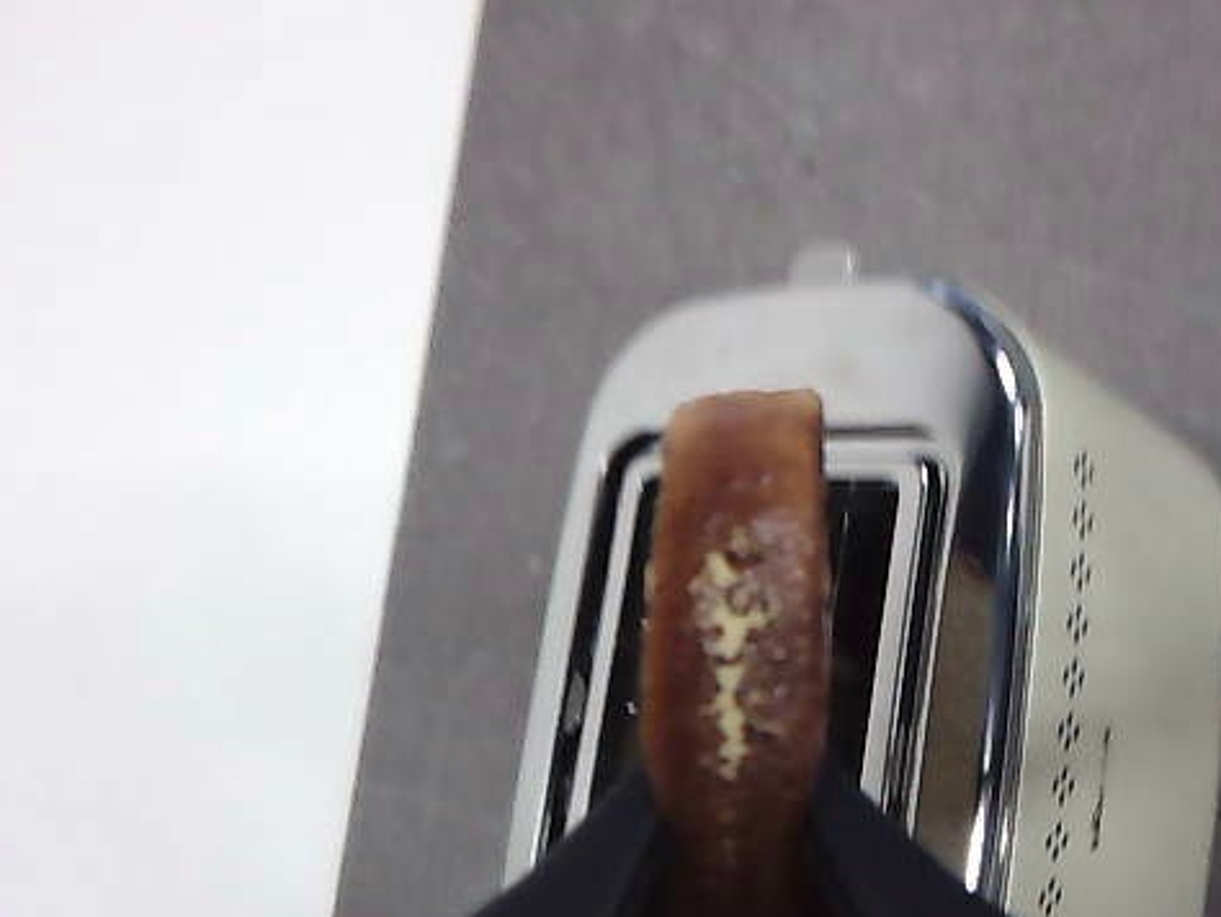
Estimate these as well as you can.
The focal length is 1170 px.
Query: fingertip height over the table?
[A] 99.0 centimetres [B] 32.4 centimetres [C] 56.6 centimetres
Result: B
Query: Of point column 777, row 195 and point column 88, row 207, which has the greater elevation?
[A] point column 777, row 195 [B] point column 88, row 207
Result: B
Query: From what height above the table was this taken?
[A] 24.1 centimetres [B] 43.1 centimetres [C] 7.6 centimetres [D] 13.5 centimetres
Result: B
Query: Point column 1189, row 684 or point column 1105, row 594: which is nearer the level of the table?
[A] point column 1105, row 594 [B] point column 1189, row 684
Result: B
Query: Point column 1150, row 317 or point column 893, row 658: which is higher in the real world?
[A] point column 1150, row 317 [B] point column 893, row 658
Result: B
